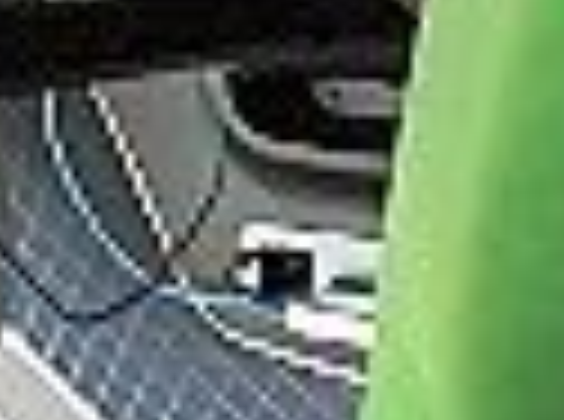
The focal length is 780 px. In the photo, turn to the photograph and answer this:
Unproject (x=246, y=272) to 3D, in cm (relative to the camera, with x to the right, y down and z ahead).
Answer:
(-2.0, 3.9, 50.6)

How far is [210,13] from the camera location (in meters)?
0.231

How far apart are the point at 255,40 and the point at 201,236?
0.301 meters

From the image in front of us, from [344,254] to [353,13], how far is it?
21.7 cm

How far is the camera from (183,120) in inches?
20.69

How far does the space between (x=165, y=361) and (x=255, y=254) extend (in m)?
0.632

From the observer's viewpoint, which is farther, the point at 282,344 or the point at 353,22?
the point at 282,344

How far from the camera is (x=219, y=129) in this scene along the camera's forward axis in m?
0.506

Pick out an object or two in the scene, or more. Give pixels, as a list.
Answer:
- thin cable (85, 210)

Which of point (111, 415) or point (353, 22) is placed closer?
point (353, 22)

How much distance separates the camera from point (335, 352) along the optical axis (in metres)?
0.475

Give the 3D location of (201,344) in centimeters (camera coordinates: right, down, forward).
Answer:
(-9.6, 16.9, 104.4)

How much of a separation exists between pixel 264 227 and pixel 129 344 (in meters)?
0.682

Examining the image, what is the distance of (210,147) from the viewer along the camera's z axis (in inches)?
20.28

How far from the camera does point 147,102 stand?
0.542 meters

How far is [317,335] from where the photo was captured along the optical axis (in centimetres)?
46.8

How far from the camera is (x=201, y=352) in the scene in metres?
1.048
